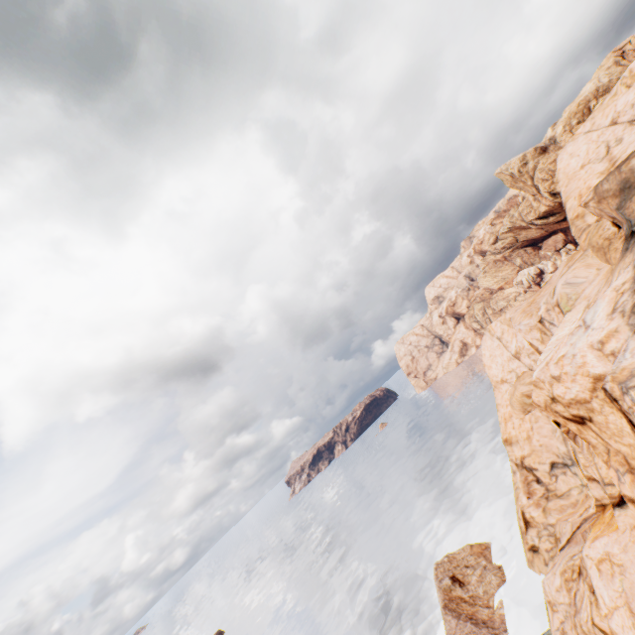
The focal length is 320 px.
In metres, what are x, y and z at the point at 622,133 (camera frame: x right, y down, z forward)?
(24.97, -15.06, 25.98)

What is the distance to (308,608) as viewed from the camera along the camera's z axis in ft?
205

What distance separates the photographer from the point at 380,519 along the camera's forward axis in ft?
234

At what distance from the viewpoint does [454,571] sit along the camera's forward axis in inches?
1501

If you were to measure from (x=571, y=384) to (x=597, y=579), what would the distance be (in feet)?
40.5

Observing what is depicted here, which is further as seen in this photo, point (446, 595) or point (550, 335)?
point (446, 595)

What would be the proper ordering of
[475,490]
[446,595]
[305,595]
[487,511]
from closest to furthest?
[446,595], [487,511], [475,490], [305,595]

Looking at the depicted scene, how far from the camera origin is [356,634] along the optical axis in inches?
1759

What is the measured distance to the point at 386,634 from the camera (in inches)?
1582

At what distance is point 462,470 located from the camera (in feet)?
199

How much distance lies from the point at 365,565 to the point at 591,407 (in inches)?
2482

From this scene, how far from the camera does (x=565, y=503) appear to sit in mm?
31422

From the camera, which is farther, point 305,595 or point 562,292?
point 305,595

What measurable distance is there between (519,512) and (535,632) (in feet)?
31.8

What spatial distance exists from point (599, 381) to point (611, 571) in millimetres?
11973

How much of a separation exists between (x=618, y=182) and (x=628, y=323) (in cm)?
1414

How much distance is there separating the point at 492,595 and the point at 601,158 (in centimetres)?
4335

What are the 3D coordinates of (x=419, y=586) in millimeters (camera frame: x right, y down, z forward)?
(13763, 36456, 42969)

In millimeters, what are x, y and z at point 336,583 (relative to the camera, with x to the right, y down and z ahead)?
(3767, 51865, 61812)

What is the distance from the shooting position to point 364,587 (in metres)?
53.1

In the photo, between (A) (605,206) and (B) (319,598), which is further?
(B) (319,598)

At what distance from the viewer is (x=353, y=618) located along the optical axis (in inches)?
1902

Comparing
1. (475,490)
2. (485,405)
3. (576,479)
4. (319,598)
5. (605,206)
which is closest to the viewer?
(605,206)
